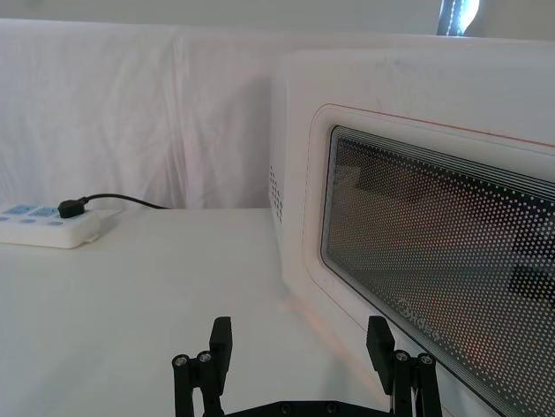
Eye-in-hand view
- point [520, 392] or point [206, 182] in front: point [520, 392]
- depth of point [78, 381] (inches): 11.0
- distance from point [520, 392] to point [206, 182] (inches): 23.2
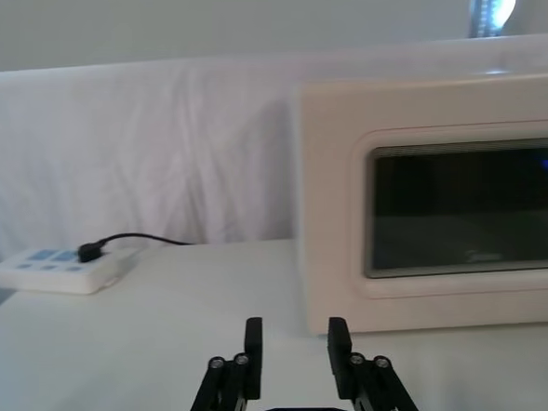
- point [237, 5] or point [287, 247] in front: point [287, 247]
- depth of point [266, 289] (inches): 19.0
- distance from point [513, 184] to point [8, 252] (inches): 33.5
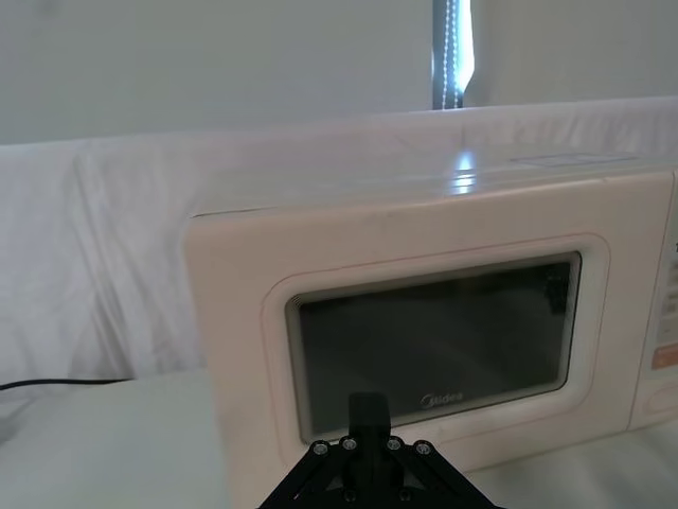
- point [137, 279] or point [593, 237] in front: point [593, 237]
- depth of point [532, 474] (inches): 14.0
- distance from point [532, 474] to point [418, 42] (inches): 29.8
